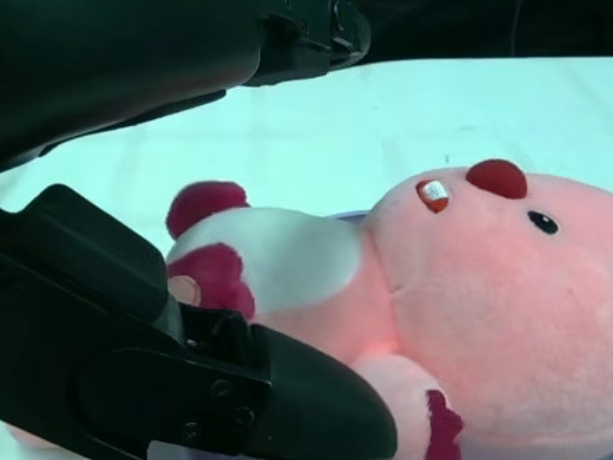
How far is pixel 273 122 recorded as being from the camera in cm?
40.8

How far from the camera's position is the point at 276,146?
38.5 cm

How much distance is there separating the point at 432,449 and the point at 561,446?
4.1 centimetres

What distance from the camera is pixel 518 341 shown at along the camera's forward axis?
0.522ft

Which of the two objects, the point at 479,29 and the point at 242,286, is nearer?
the point at 242,286

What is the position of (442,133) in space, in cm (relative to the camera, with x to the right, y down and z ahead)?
(9.8, -7.0, 40.4)

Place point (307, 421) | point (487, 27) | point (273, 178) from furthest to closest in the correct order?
point (487, 27), point (273, 178), point (307, 421)

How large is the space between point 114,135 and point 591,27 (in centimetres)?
63.9

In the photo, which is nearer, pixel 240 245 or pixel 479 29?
pixel 240 245

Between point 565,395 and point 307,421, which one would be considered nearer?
point 307,421

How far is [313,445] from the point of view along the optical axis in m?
0.11

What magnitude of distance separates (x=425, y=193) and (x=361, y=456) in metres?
0.10

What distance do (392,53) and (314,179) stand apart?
44.0cm

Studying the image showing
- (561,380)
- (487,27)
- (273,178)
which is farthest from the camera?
(487,27)

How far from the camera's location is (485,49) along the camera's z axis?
0.74m

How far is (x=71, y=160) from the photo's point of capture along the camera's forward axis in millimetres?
365

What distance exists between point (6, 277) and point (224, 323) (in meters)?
0.04

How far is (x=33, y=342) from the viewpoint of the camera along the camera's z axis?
0.09m

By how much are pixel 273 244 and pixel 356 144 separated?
0.750 ft

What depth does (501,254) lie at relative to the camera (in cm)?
16.8

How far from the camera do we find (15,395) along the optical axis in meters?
0.09

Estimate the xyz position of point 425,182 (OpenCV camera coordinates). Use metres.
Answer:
(0.041, -0.017, 0.192)

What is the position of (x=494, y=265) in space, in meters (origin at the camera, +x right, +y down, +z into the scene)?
(0.055, 0.010, 0.166)
